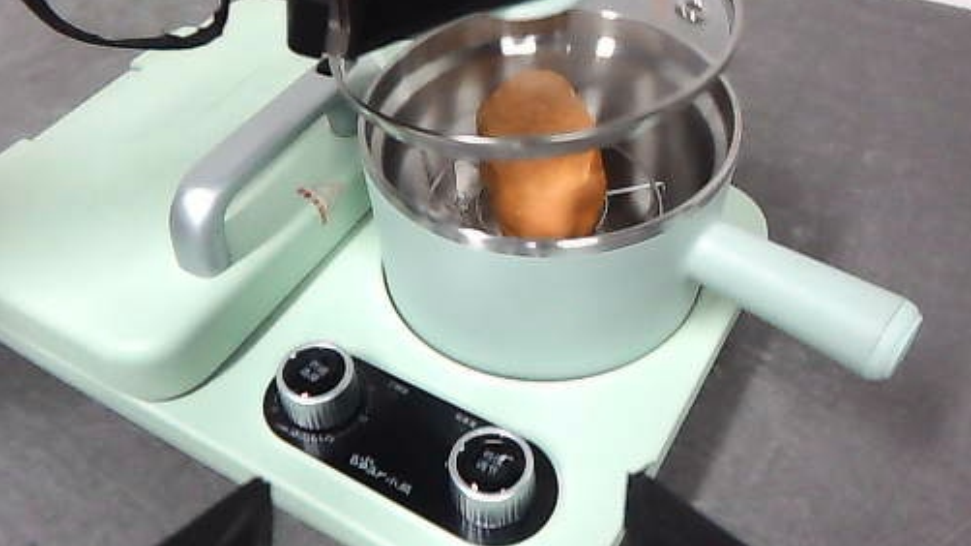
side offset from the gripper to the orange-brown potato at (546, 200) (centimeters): 4.1 right
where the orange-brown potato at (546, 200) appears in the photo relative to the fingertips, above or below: above
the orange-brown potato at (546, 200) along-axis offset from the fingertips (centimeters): 23.4
